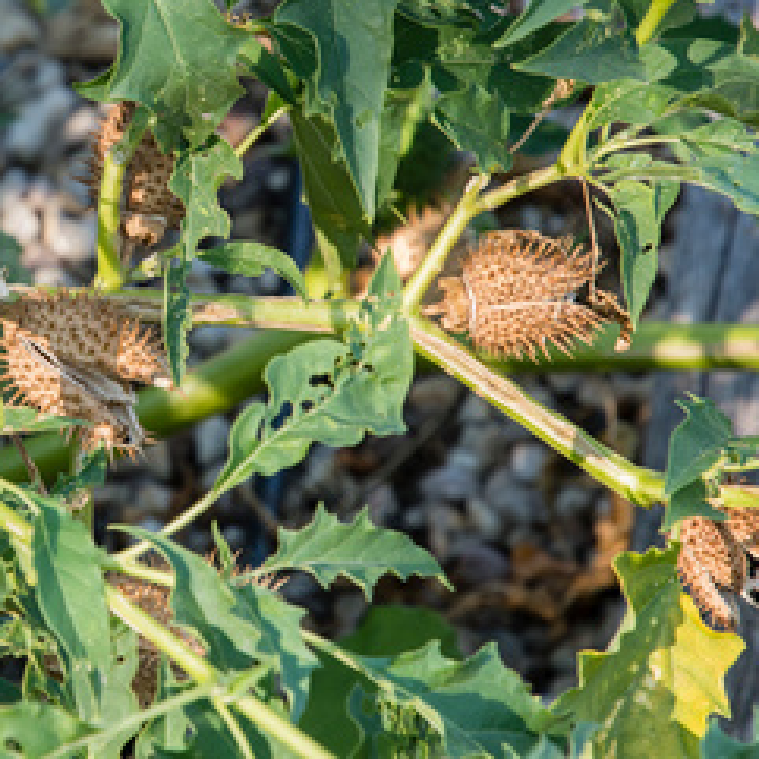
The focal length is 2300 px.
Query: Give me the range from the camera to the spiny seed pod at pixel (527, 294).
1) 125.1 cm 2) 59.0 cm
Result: 2
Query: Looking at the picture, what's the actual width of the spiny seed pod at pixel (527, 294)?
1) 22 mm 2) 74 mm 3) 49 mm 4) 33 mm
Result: 4
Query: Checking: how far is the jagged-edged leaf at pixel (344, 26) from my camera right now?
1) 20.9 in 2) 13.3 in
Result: 1
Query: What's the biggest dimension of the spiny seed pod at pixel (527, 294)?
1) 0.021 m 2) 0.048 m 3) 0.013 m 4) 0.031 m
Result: 2
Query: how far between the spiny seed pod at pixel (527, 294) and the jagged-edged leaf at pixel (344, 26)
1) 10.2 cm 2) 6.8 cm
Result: 1
